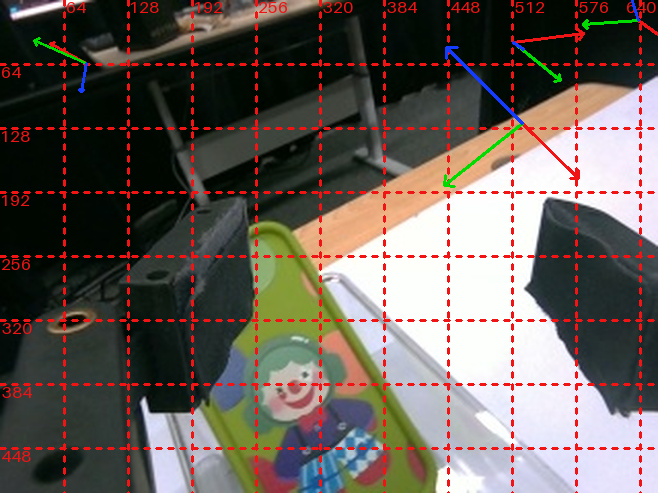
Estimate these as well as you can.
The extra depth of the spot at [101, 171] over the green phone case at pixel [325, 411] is 1.359 meters.
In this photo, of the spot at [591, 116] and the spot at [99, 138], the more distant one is the spot at [99, 138].
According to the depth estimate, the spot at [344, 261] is 0.362 meters from the camera.
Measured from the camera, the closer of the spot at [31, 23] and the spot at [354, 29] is the spot at [31, 23].
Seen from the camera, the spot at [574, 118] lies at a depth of 0.518 meters.
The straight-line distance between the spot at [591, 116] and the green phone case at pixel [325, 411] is 0.461 meters.
